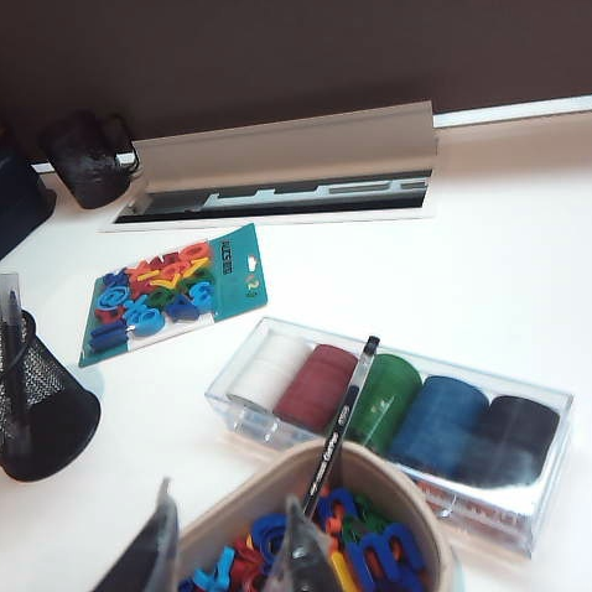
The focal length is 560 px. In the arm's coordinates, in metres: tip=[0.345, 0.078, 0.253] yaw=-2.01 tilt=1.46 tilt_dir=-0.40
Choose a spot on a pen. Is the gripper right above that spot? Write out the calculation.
Pen: at (338, 426)
Where the gripper would land: below the picture
Offset right in the picture ≈ -0.012 m
Offset up in the picture ≈ 0.141 m
Picture right, in the arm's axes = (cos(yaw), sin(yaw)) = (cos(-2.01), sin(-2.01)) = (-0.425, -0.905)
Picture up, in the arm's axes = (-sin(yaw), cos(yaw)) = (0.905, -0.425)
Move = offset right × picture right + offset up × picture up = -0.012 × (-0.425, -0.905) + 0.141 × (0.905, -0.425) = (0.133, -0.049) m
Goal = tip + move = (0.345, 0.078) + (0.133, -0.049) = (0.478, 0.029) m
Distance to move = √(0.133² + (-0.049)²) = 0.142 m
Lined up (within 0.02 m)? 0.142 ≥ 0.02, so no
